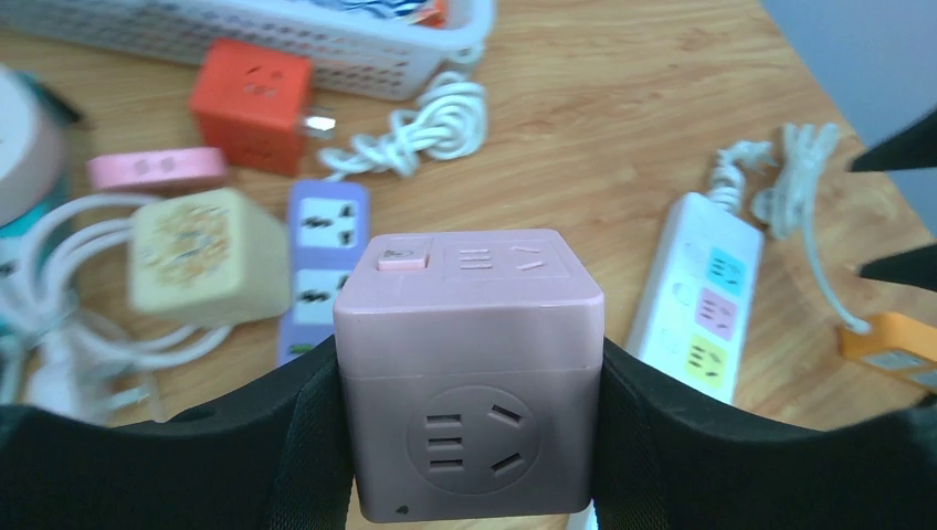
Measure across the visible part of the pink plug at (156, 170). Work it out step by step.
Actual size: about 2.1 cm
Edges: (155, 151), (158, 188)
Size in pixels = sqrt((158 - 155)^2 + (188 - 151)^2) = 37 px
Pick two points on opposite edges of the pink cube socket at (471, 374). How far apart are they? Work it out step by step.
Actual size: about 5.4 cm
Edges: (343, 380), (600, 369)
Size in pixels = sqrt((600 - 343)^2 + (380 - 369)^2) = 257 px
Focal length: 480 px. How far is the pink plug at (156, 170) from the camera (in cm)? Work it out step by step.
Distance from the camera = focal length * actual size / size in pixels = 480 * 2.1 / 37 = 27.2 cm
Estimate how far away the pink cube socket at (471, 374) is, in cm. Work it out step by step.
Distance from the camera = focal length * actual size / size in pixels = 480 * 5.4 / 257 = 10.1 cm
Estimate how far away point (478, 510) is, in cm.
11.3
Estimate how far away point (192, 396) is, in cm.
27.1
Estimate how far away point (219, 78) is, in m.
0.28
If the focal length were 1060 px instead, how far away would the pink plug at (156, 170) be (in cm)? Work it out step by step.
Distance from the camera = focal length * actual size / size in pixels = 1060 * 2.1 / 37 = 60.2 cm
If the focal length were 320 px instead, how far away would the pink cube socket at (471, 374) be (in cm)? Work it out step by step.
Distance from the camera = focal length * actual size / size in pixels = 320 * 5.4 / 257 = 6.7 cm
